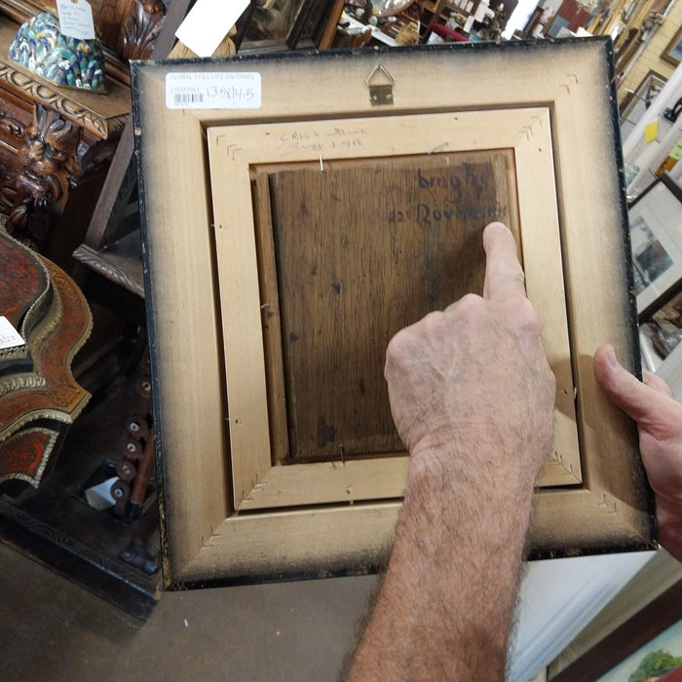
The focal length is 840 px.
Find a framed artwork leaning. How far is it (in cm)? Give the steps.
Location: (362, 264)
Endpoints: (179, 584), (522, 46)
Apparent size = sqrt((522 - 179)^2 + (584 - 46)^2) = 638 px
True size: about 46.1 cm
Depth = focal length * true size / apparent size = 840 * 46.1 / 638 = 60.7 cm
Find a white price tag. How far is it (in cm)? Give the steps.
Location: (212, 91)
Endpoints: (166, 91), (259, 90)
Apparent size = sqrt((259 - 166)^2 + (91 - 90)^2) = 93 px
True size: about 6.6 cm
Depth = focal length * true size / apparent size = 840 * 6.6 / 93 = 59.6 cm
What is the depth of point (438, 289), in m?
0.61
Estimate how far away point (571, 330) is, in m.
0.61
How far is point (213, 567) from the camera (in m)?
0.59
